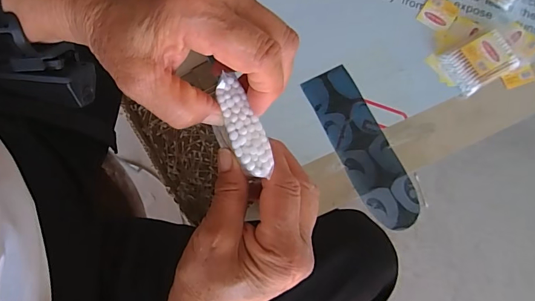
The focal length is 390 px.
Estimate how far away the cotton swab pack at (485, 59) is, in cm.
45.5
